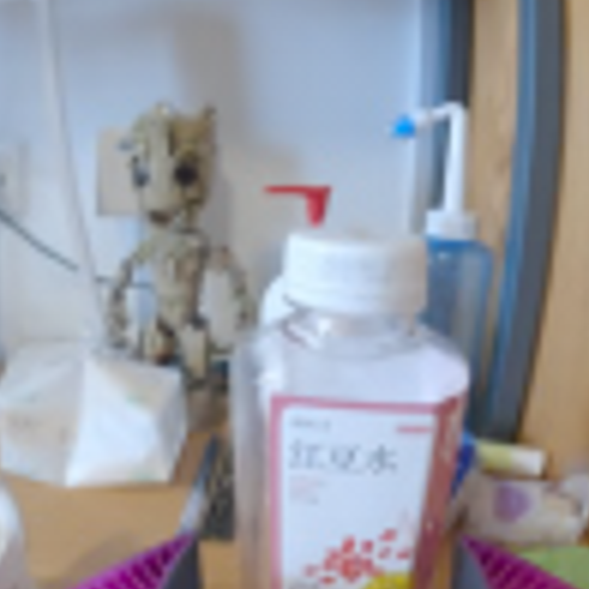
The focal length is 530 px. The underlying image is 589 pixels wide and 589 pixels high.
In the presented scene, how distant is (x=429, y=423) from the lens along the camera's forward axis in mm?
125

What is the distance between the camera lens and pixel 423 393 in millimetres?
127

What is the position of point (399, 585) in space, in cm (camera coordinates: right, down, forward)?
(3.1, 8.8, 14.0)

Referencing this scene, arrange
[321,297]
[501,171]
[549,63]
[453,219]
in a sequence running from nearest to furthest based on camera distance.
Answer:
[321,297], [549,63], [453,219], [501,171]

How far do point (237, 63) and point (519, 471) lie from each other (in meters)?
0.435

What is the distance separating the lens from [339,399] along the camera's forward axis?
0.125 meters

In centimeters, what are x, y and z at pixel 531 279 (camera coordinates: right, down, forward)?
(16.1, -1.2, 33.4)

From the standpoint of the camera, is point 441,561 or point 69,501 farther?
point 69,501

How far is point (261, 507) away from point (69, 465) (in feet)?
0.795

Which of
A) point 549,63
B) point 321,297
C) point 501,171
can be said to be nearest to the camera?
point 321,297

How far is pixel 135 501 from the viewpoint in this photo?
312 millimetres

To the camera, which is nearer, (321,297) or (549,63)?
(321,297)

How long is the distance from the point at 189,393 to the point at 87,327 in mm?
192

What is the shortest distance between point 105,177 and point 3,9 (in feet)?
0.813

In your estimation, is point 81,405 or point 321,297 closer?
point 321,297

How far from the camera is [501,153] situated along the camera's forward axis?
40.5 centimetres

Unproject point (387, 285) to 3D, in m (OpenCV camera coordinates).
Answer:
(0.023, -0.002, 0.129)

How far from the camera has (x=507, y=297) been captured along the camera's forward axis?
346 millimetres

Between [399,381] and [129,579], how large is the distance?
8.7 cm

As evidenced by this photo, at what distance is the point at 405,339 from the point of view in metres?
0.139

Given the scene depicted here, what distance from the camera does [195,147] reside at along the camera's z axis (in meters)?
0.351

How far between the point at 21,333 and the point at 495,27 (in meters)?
0.563

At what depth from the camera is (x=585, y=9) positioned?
0.264 meters
